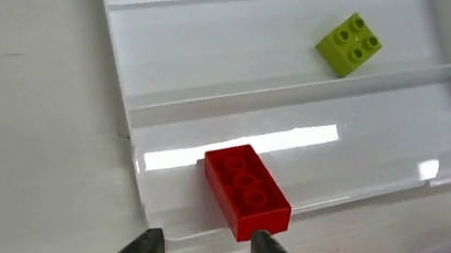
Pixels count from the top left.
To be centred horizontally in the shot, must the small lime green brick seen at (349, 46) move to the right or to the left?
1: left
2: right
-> 1
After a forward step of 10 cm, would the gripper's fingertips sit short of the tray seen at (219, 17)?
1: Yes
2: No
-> 1
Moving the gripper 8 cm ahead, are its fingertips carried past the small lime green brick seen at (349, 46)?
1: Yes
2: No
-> 2
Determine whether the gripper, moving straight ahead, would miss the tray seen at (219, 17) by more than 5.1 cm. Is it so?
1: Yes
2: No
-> 2
